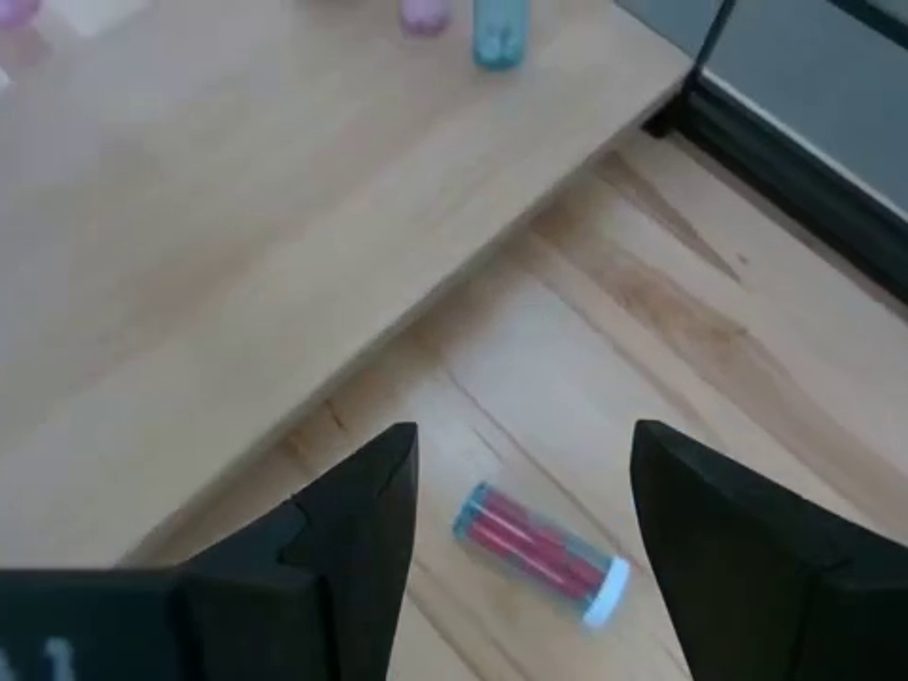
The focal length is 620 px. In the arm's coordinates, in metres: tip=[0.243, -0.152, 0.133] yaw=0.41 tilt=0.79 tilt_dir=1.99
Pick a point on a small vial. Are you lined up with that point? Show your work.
Small vial: pixel (547, 555)
Spot straight below the gripper: (503, 541)
Gap right in the image ≈ 0.016 m
Gap up in the image ≈ -0.005 m
Image right, in the arm's axes = (cos(yaw), sin(yaw)) = (cos(0.41), sin(0.41)) = (0.917, 0.399)
Image up, in the arm's axes = (-sin(yaw), cos(yaw)) = (-0.399, 0.917)
Move = gap right * image right + gap up * image up = 0.016 * (0.917, 0.399) + (-0.005) * (-0.399, 0.917) = (0.017, 0.002) m
New position = tip + move = (0.243, -0.152) + (0.017, 0.002) = (0.260, -0.150) m
Length of the move = sqrt(0.017^2 + 0.002^2) = 0.017 m
Lined up (within 0.02 m)? 0.017 < 0.02, so yes
